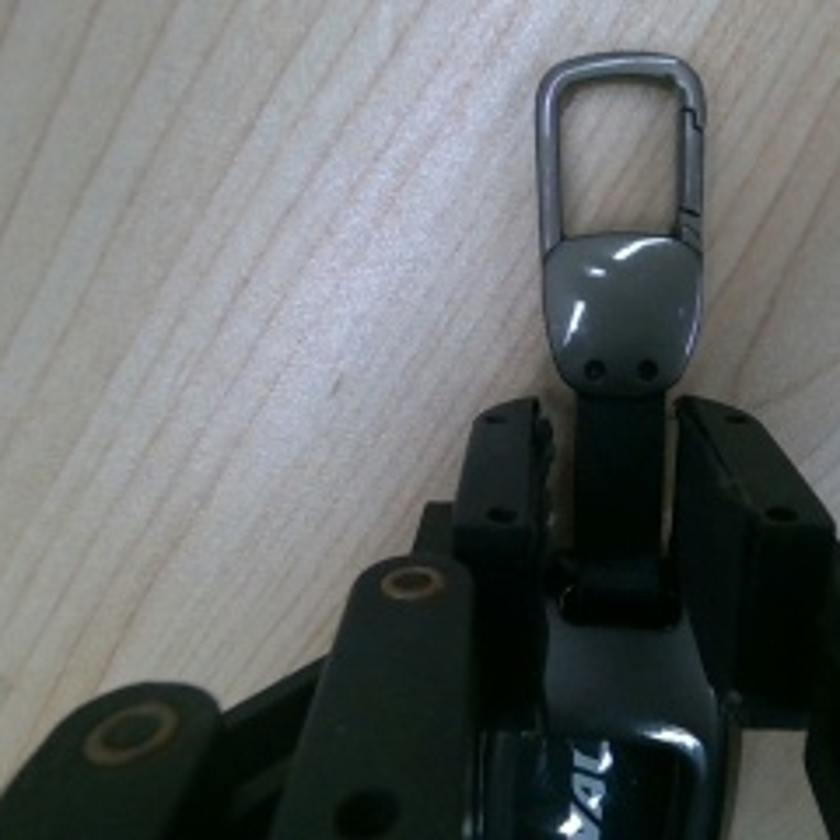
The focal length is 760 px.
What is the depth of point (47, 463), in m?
0.12
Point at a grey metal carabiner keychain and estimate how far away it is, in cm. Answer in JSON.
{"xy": [621, 278], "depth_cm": 8.4}
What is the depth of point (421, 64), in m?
0.10
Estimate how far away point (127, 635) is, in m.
0.13
